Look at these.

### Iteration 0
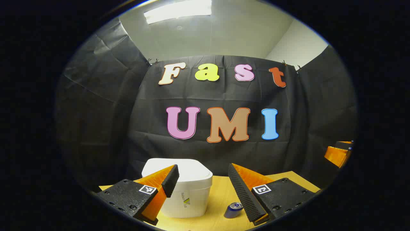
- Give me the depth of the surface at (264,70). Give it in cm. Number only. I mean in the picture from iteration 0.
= 76.9

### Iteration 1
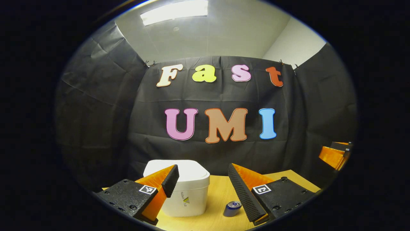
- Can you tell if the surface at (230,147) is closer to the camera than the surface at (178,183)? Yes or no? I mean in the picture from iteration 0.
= No.
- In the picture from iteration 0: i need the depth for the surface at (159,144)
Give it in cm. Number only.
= 78.5
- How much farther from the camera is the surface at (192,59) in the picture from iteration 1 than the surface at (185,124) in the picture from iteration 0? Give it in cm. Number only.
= 17.0
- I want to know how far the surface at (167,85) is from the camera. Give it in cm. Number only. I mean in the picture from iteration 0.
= 87.4
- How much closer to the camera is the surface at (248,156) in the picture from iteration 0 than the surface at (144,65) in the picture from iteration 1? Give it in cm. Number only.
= 18.6
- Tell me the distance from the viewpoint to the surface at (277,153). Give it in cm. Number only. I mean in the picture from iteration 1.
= 61.2
